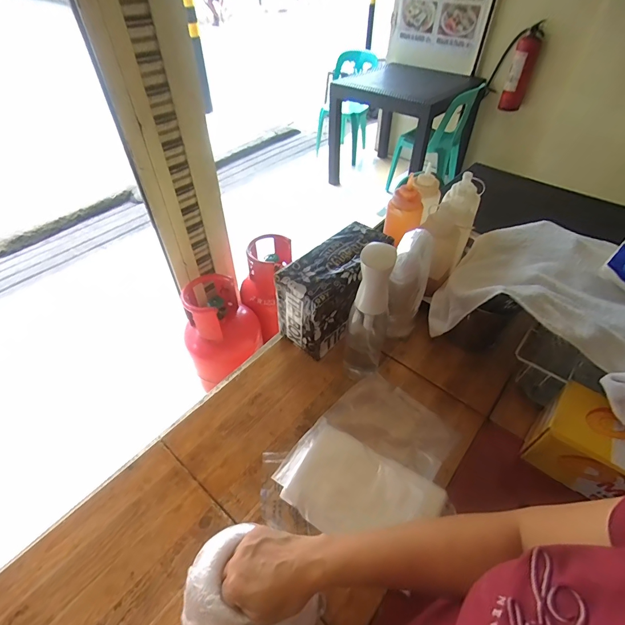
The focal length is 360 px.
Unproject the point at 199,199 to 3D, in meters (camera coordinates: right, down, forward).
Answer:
(-0.423, -0.423, 1.342)

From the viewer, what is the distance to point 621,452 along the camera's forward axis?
1.607 feet

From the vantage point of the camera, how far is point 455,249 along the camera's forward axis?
2.578ft

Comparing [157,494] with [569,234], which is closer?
[157,494]

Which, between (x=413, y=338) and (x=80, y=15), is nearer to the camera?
(x=413, y=338)

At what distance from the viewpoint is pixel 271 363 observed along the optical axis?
2.368 feet

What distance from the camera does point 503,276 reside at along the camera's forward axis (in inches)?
27.15

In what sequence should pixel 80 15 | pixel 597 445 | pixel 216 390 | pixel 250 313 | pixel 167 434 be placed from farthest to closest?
pixel 250 313 → pixel 80 15 → pixel 216 390 → pixel 167 434 → pixel 597 445

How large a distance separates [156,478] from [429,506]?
412 millimetres

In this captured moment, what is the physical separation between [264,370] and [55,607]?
16.97 inches

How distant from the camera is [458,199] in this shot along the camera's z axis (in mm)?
759

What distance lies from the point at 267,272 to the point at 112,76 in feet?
2.565

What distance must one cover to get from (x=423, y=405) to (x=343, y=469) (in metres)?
0.198

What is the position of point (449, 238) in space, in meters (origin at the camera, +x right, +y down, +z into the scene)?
(0.288, -0.156, 0.758)

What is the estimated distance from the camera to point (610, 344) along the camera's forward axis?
54.7 cm

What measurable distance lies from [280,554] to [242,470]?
0.209m

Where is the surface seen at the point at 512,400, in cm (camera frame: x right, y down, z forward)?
(36.7, 16.1, 65.6)

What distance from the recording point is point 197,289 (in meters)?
1.506

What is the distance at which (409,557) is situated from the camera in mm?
351

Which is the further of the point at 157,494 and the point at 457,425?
the point at 457,425

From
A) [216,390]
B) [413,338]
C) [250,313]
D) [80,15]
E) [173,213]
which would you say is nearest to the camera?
[216,390]

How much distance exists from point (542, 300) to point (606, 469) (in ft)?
0.837

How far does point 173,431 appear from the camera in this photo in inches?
24.01
